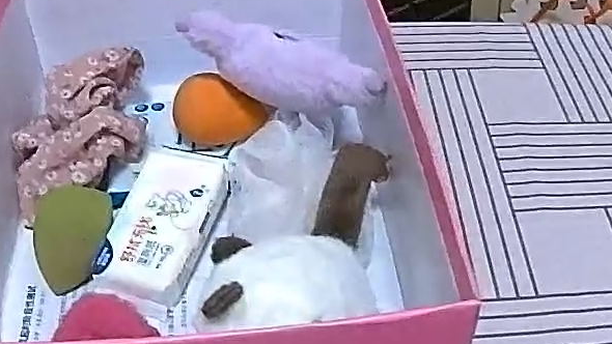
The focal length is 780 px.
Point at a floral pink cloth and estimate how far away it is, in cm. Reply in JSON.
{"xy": [77, 119], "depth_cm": 39.1}
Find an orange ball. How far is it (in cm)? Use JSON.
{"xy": [212, 109], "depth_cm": 40.0}
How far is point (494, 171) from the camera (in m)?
0.420
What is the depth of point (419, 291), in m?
0.305
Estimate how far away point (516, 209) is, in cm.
39.8
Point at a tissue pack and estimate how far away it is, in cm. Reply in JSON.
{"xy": [170, 228], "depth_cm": 36.5}
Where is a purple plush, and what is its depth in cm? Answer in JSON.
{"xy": [289, 62], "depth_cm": 37.0}
